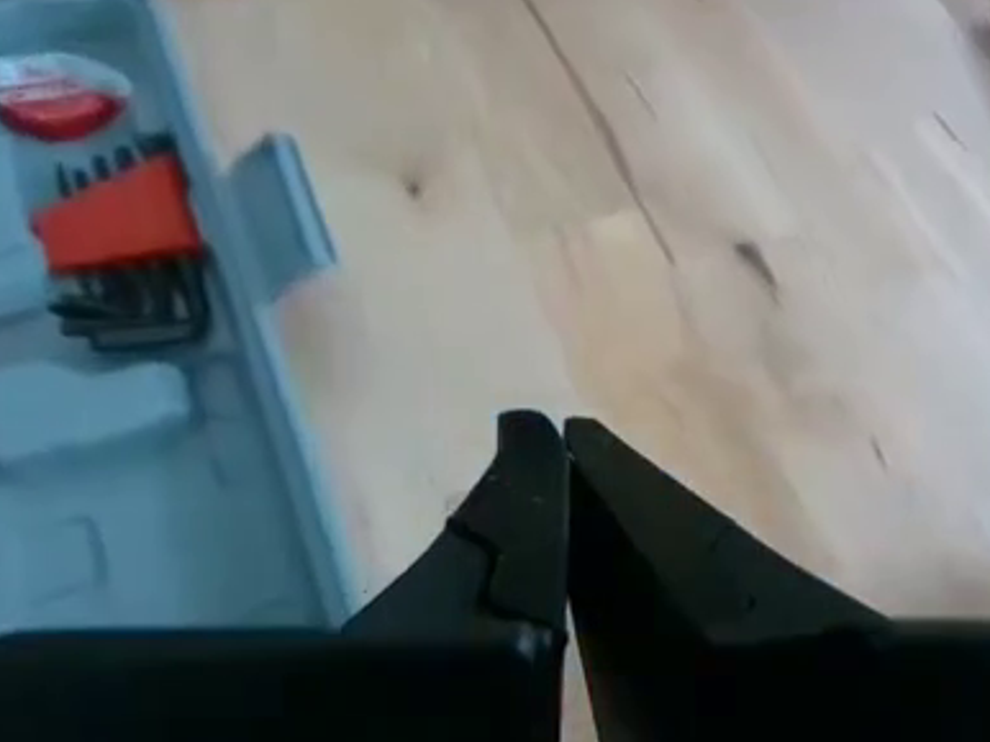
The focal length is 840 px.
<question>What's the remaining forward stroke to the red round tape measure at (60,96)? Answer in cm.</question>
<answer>13.3 cm</answer>
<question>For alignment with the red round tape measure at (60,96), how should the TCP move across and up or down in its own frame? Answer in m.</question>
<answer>0.126 m to the left, 0.033 m up</answer>
